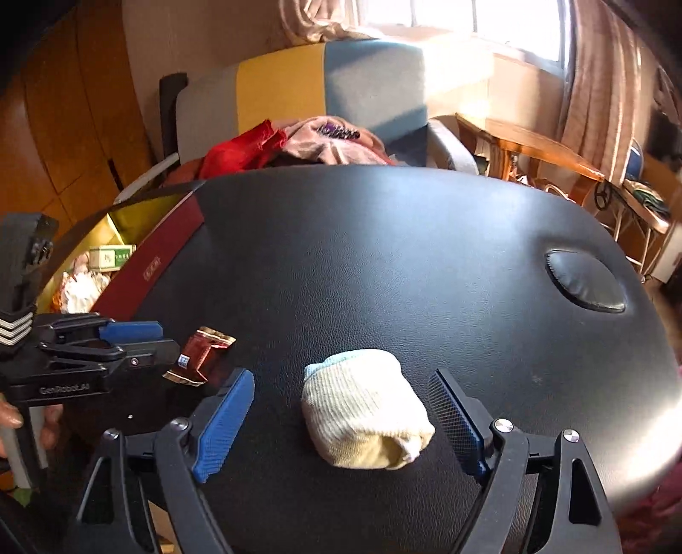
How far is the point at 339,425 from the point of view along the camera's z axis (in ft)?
0.38

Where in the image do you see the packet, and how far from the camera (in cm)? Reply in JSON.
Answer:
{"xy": [200, 354], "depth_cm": 18.8}

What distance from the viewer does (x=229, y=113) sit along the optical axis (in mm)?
830

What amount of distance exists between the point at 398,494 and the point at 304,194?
1.292 feet

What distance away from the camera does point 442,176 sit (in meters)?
0.41

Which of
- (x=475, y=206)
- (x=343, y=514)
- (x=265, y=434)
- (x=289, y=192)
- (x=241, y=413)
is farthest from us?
(x=289, y=192)

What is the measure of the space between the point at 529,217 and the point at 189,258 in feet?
1.64

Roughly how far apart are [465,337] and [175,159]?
1.38m

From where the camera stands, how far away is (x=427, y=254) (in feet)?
0.88

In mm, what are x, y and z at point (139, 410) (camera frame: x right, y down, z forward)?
(-177, 98, 165)

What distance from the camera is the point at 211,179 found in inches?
19.88

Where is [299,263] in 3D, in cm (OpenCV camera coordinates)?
(-4.2, -3.7, 27.2)

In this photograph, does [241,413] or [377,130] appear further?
[377,130]

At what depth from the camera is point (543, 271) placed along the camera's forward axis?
0.24 meters

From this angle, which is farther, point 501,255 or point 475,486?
point 501,255

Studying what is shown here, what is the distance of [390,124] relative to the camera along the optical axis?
792 mm

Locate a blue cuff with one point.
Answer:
[335,360]

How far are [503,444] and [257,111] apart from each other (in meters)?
1.17

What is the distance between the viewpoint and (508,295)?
223mm
